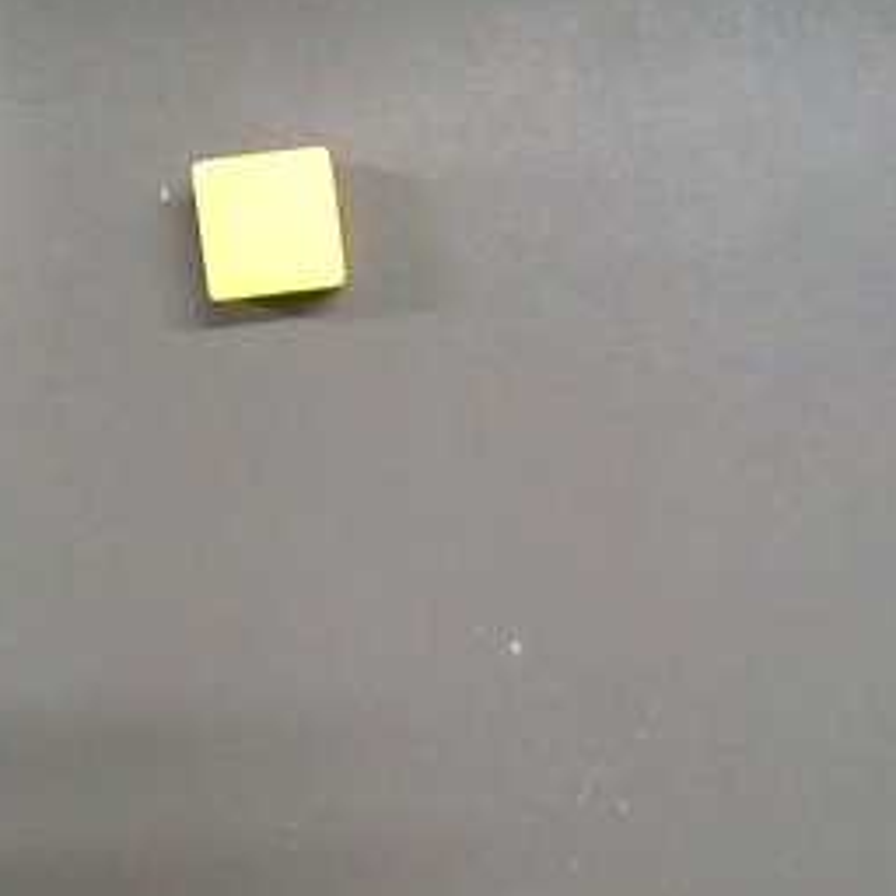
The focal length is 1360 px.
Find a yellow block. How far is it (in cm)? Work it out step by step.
Pixel: (271, 239)
Edges: (260, 155), (278, 294)
Span in the image = sqrt((278 - 260)^2 + (294 - 155)^2) = 140 px
Real span ≈ 5.0 cm
Distance from the camera = focal length * real span / span in the image = 1360 * 5.0 / 140 = 48.6 cm
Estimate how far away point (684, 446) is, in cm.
56.0
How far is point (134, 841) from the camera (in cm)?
59.9
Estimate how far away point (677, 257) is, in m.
0.54
